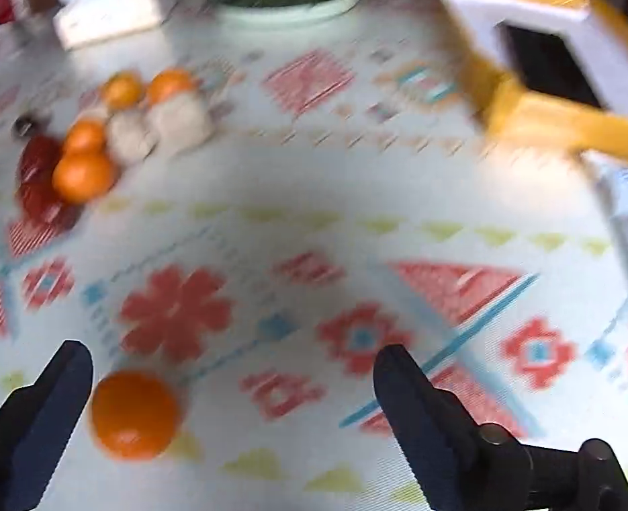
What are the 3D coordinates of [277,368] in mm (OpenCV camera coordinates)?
(-14, 46, 162)

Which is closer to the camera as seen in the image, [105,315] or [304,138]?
[105,315]

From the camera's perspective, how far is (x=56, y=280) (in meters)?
0.193

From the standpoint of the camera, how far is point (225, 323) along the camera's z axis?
17.5cm

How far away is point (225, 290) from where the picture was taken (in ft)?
0.610

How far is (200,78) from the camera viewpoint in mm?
317

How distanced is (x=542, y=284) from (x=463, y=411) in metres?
0.124

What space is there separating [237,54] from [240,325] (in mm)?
274

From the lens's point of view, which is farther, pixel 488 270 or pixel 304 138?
pixel 304 138

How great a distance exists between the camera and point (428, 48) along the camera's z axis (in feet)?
1.078

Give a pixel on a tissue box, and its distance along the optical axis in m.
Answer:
(111,3), 0.381 m

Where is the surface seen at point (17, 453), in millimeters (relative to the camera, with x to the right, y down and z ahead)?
(-52, 38, 55)

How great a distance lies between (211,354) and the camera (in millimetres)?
166

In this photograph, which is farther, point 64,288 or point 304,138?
point 304,138

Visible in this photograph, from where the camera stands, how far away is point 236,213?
0.708 ft

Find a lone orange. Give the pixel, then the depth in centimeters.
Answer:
(136, 414), 12.7 centimeters

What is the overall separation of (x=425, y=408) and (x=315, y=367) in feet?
0.269

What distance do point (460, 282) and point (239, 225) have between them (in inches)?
4.48

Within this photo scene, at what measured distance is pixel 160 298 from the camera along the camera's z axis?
0.604ft
